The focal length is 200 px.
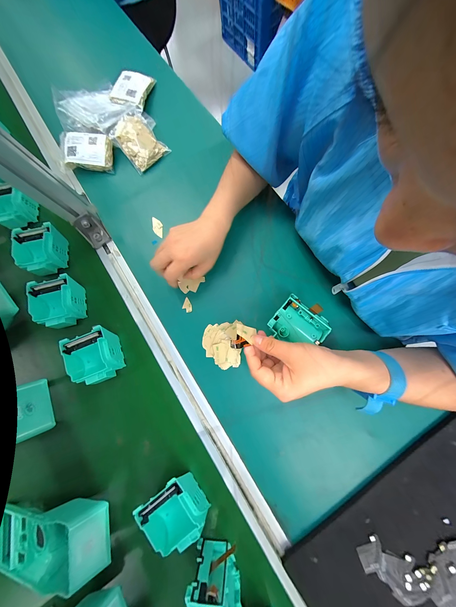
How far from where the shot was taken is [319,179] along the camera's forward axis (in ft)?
0.752

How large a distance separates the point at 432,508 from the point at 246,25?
1.907 meters

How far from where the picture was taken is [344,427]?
296 mm

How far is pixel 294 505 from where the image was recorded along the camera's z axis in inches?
11.10

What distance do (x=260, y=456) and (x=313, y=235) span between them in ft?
1.074

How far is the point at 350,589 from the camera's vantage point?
0.254 meters

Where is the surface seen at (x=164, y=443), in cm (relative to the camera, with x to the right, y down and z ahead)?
(-10.1, 22.1, 31.8)

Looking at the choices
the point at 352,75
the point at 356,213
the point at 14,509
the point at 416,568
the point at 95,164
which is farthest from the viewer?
the point at 95,164

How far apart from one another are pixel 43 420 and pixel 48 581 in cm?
19.9

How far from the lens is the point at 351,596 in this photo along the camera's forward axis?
0.252 metres

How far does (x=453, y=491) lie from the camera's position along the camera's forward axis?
0.264 meters

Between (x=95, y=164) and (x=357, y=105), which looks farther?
(x=95, y=164)

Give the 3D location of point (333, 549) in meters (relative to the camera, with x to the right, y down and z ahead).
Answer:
(0.137, 0.321, 0.263)

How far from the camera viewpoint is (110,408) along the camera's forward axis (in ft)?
1.098

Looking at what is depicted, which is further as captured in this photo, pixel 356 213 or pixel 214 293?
pixel 214 293

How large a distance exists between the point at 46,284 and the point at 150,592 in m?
0.501

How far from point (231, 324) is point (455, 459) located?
1.159 ft

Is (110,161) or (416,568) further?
(110,161)

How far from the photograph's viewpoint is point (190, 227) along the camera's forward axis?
0.973ft

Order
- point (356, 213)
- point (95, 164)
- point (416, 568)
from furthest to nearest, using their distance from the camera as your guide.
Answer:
point (95, 164), point (416, 568), point (356, 213)

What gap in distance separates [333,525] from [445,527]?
0.139m

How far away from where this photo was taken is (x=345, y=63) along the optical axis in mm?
155

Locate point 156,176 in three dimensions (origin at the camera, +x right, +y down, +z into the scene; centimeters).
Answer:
(-14.8, -26.2, 41.6)
